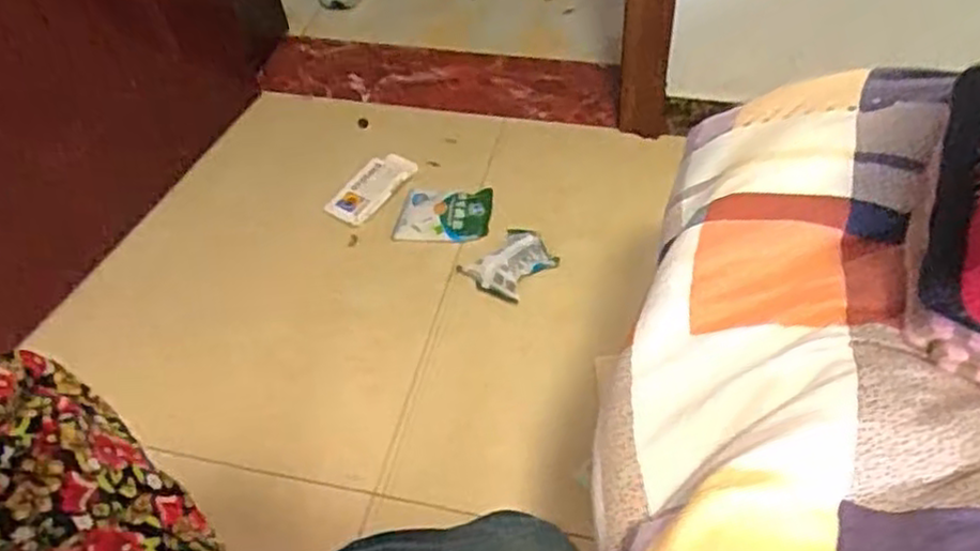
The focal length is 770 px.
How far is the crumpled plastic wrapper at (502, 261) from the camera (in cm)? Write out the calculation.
Opposite edges: (478, 288), (543, 240)
Physical span ≈ 13.4 cm
Span in the image = √((543 - 478)² + (288 - 240)²) = 81 px
Depth = focal length × physical span / span in the image = 770 × 13.4 / 81 = 127.4 cm
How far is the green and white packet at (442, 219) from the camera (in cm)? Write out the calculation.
Opposite edges: (397, 218), (491, 215)
Physical span ≈ 16.3 cm
Span in the image = √((491 - 397)² + (218 - 215)²) = 94 px
Depth = focal length × physical span / span in the image = 770 × 16.3 / 94 = 133.5 cm
